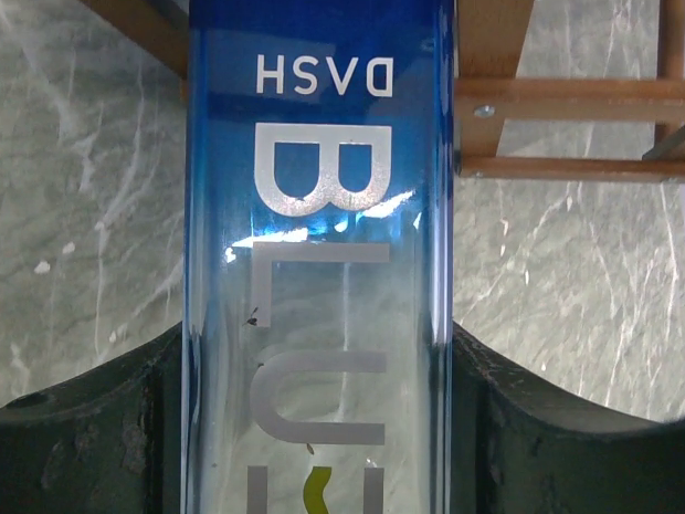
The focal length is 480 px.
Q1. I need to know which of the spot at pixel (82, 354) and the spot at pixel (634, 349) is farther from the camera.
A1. the spot at pixel (634, 349)

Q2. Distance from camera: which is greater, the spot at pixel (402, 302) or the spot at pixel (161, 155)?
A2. the spot at pixel (161, 155)

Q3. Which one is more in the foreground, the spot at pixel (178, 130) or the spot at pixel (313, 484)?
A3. the spot at pixel (313, 484)

